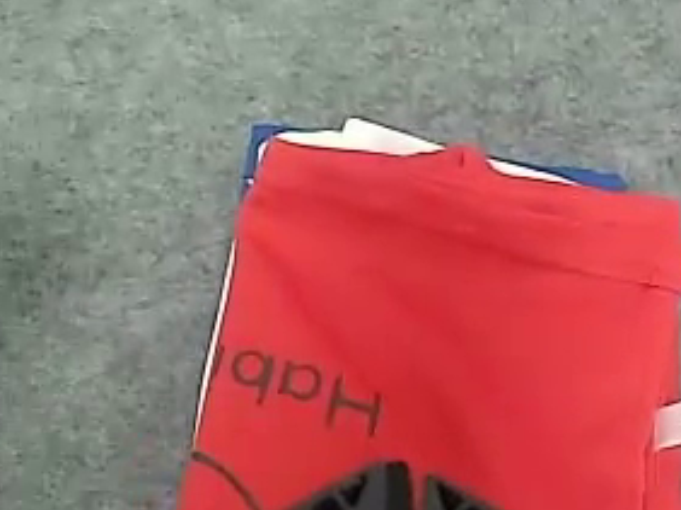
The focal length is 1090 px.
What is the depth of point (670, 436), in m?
0.343
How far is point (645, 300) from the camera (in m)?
0.359
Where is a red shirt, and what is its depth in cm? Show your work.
Pixel: (445, 344)
Edge pixels: (210, 346), (679, 385)
Span in the image = √((679 - 210)² + (385 - 346)²) = 471 px
Actual span ≈ 15.1 cm
Distance from the camera = focal length × actual span / span in the image = 1090 × 15.1 / 471 = 34.9 cm
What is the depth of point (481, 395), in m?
0.346
